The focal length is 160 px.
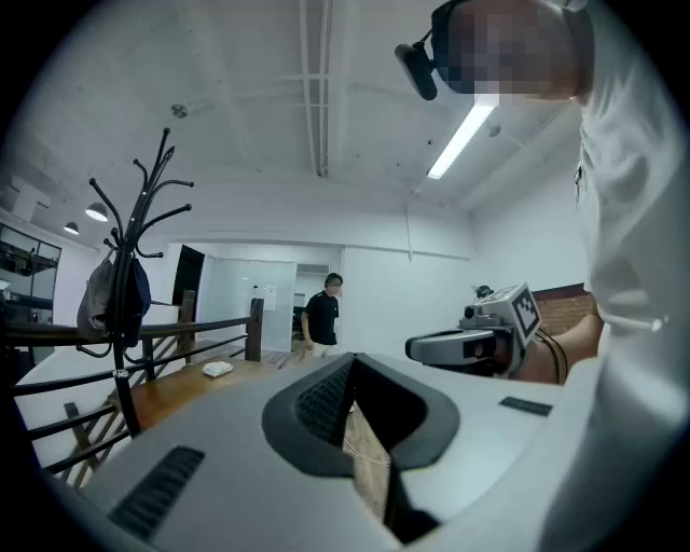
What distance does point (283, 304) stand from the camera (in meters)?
4.07

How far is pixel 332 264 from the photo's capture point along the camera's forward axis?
4.43 metres

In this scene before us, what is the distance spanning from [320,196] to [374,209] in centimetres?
93.2

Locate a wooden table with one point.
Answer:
[183, 392]

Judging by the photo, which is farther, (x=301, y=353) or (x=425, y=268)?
(x=301, y=353)

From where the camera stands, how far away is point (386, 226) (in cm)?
255.4

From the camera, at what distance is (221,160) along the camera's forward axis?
220.7cm

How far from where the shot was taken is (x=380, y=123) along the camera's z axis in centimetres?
167.8

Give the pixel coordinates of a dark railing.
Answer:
(161, 329)

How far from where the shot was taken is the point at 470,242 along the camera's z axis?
2.73 metres

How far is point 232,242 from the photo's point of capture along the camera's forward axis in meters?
2.36

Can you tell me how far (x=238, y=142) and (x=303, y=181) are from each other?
1300mm

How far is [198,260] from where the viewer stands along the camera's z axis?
3.51 metres

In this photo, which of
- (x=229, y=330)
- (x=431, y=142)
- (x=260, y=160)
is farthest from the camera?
(x=229, y=330)

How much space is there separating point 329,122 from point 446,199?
2.52m

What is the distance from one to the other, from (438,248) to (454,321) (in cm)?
129.4

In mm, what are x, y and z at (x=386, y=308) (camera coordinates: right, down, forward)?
(574, 538, 2339)

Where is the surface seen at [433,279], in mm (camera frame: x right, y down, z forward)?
(1428, 118, 2509)
